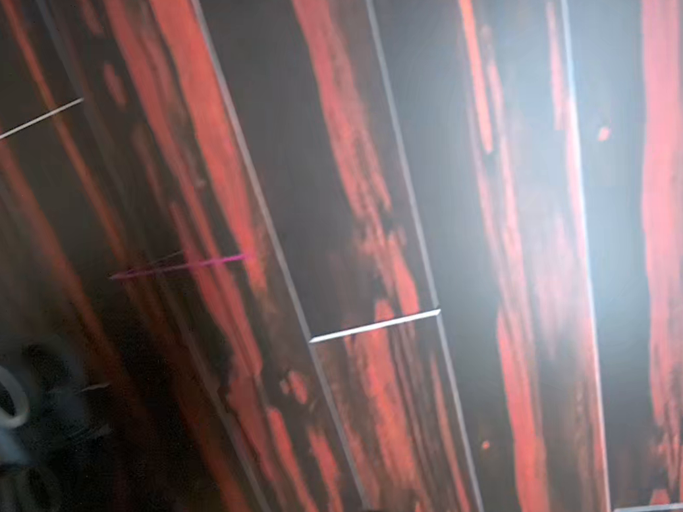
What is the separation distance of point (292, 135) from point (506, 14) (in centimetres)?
15.8

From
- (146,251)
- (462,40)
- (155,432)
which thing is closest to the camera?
(462,40)

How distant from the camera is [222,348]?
1.328 ft

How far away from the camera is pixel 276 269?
1.233 feet

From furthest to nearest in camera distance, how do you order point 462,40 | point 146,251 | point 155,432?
point 155,432, point 146,251, point 462,40

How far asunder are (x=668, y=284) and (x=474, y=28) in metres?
0.222

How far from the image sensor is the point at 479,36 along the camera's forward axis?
321 mm

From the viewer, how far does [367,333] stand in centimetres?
38.8

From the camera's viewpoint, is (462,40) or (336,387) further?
(336,387)

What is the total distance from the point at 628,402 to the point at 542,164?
0.201 m

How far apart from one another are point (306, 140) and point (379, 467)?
0.297 meters

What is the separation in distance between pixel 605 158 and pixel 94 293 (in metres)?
0.422

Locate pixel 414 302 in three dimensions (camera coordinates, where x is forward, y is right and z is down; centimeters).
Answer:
(37.6, 5.9, 3.8)

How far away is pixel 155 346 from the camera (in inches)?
15.96

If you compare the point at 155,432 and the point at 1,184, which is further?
the point at 155,432

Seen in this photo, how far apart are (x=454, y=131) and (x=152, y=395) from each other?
1.171 feet

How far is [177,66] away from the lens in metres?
0.335

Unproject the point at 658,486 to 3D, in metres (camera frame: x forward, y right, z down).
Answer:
(0.397, 0.275, 0.190)

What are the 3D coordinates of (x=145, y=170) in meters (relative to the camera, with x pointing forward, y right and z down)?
(0.358, -0.162, -0.065)

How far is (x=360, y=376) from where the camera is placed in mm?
400

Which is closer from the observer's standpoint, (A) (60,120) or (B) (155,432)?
(A) (60,120)

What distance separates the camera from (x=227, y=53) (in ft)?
1.093

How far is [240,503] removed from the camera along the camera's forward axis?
0.461 meters
